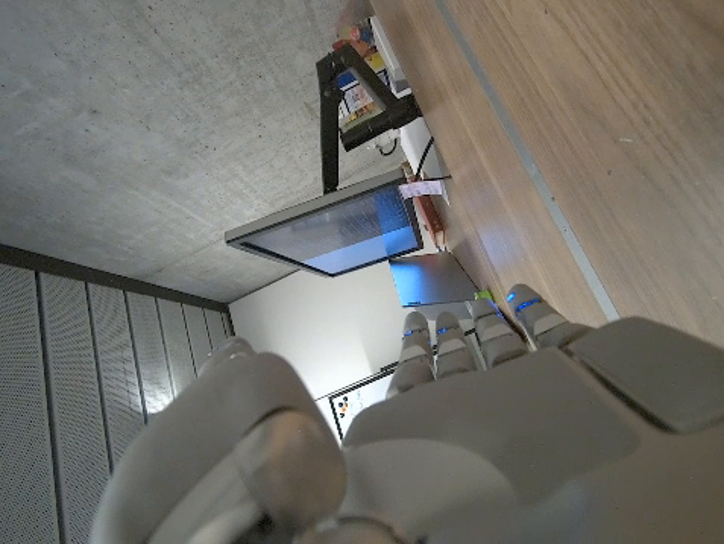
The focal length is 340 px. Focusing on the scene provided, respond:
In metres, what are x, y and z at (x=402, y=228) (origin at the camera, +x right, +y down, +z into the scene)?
(0.109, -0.102, 0.877)

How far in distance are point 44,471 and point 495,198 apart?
170.9 centimetres

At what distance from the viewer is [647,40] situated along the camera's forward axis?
140mm

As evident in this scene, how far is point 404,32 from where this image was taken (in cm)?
53.5

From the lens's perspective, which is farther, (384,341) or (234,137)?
(384,341)

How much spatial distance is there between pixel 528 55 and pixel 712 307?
0.176 meters

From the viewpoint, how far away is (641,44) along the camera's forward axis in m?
0.144

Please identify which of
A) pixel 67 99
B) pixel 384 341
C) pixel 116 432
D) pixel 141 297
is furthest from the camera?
pixel 384 341

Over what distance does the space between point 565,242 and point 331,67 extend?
0.735 m

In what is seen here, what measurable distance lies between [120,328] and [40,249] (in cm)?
45.0

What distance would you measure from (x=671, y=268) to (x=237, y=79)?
1290 mm

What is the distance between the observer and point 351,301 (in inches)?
96.65

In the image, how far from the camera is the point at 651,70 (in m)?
0.143

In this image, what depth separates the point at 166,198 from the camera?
4.979 ft

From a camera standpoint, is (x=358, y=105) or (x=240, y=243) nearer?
(x=240, y=243)

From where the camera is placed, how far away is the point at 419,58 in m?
0.502

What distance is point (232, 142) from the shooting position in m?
1.381

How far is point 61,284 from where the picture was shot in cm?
157.4

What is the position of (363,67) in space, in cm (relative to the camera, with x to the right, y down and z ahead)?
(0.6, -41.3, 76.6)

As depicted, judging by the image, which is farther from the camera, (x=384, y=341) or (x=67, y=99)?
(x=384, y=341)

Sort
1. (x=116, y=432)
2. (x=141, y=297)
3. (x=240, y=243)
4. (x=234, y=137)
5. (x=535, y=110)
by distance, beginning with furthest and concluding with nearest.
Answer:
(x=141, y=297), (x=116, y=432), (x=234, y=137), (x=240, y=243), (x=535, y=110)

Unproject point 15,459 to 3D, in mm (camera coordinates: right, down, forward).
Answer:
(-1178, 592, 1177)

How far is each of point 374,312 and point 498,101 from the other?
7.038 feet
